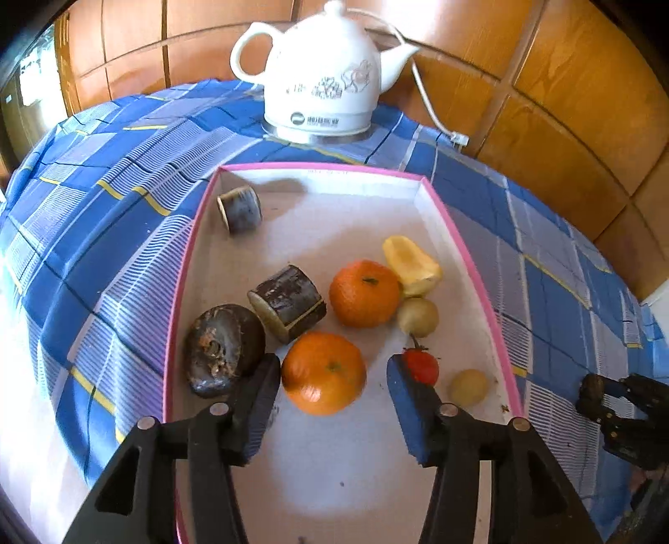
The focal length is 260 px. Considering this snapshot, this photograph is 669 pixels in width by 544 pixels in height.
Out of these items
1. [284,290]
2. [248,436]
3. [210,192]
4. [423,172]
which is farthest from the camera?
[423,172]

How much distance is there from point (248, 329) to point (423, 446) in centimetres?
8.8

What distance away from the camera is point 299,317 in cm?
12.5

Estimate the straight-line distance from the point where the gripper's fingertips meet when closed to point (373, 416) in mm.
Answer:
42

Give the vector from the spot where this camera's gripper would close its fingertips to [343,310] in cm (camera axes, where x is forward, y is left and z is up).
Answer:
(0.8, -0.6, 2.4)

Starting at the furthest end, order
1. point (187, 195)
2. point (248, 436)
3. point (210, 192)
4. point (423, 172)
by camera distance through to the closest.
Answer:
point (423, 172) → point (187, 195) → point (210, 192) → point (248, 436)

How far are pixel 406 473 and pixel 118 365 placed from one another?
17.6cm

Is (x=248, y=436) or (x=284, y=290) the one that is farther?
(x=284, y=290)

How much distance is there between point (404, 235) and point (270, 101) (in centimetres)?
23.7

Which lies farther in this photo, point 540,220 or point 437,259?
point 540,220

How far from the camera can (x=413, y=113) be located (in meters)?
0.370

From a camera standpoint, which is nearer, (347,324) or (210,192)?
(347,324)

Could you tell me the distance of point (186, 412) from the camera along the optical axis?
0.106 meters

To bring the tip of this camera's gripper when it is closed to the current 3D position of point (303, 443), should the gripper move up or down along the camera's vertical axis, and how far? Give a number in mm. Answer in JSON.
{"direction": "down", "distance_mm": 46}

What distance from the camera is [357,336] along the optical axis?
15.5 centimetres

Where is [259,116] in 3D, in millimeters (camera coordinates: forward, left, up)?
(303, 108, 257)

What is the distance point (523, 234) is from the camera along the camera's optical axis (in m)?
0.269

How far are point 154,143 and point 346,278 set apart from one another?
0.311 metres

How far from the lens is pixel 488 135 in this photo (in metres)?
0.338

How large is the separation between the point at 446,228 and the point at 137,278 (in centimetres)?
23.4

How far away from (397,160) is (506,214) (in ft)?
0.550

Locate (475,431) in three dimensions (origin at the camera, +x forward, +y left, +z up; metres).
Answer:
(0.063, -0.045, -0.044)

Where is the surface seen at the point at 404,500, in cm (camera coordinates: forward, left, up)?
(10.5, -4.1, -11.8)

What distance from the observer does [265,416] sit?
8.9 centimetres

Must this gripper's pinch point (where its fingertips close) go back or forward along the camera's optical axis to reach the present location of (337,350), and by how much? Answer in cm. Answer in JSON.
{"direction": "back", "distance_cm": 1.8}

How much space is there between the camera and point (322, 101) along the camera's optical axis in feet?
0.752

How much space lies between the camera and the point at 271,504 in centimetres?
9.7
